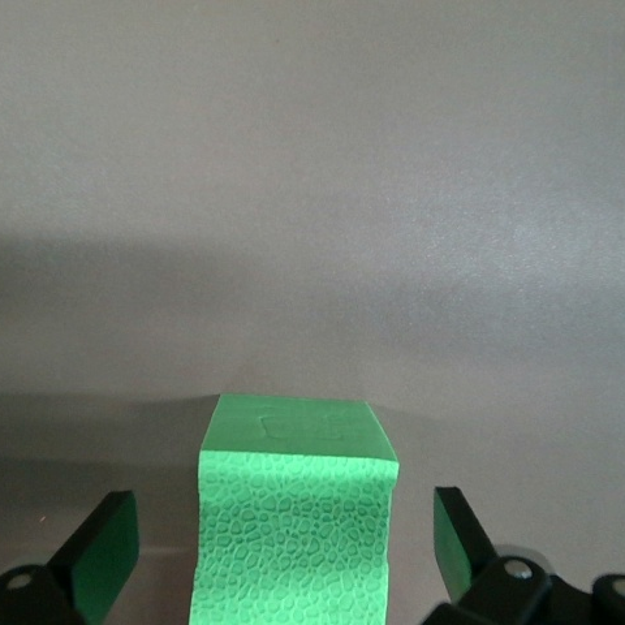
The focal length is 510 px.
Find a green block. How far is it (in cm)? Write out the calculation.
Location: (297, 474)
Endpoints: (200, 508), (388, 519)
Apparent span = sqrt((388 - 200)**2 + (519 - 508)**2) = 188 px
Real span ~ 5.4 cm
Depth = focal length * real span / apparent span = 510 * 5.4 / 188 = 14.6 cm
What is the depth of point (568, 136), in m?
0.205
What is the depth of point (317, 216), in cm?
20.1
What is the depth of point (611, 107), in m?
0.205
